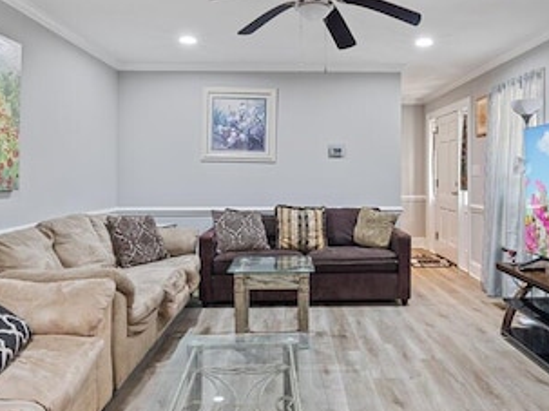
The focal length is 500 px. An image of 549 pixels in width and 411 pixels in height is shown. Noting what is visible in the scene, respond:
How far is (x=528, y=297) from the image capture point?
3.65 meters

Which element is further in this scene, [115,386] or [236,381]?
[115,386]

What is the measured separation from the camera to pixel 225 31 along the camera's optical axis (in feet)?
13.6

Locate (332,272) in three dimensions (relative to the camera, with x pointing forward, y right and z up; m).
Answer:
(4.66, 0.55, -0.60)

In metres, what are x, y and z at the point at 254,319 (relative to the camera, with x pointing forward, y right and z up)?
(4.28, -0.15, -0.93)

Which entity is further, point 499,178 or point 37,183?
point 499,178

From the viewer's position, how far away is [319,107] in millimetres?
5498

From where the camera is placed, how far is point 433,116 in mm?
7408

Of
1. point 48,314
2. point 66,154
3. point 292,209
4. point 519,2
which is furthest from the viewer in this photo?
point 292,209

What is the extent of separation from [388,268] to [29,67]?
3366 mm

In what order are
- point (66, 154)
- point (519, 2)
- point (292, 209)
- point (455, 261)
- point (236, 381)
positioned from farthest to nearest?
point (455, 261)
point (292, 209)
point (66, 154)
point (519, 2)
point (236, 381)

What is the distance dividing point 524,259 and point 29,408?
3.91 metres

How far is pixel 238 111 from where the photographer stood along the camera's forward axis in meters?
5.52

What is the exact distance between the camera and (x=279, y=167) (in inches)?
219

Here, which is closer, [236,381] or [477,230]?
[236,381]

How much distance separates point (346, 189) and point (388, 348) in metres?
2.39

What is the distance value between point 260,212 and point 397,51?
2.14 m

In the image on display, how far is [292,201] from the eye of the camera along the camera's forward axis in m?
5.62

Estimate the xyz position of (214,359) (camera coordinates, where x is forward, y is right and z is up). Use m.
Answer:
(2.30, -0.26, -0.67)

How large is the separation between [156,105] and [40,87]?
1788 mm

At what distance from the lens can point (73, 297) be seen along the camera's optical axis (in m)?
2.51

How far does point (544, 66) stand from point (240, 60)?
114 inches

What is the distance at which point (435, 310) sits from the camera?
4.48 m
